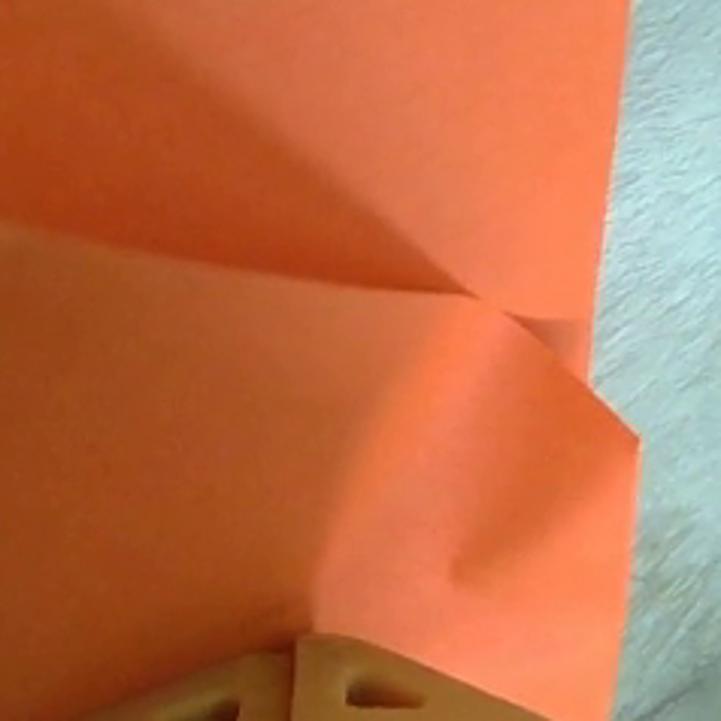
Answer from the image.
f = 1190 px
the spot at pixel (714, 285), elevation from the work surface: 0.000 meters
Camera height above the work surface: 0.048 meters
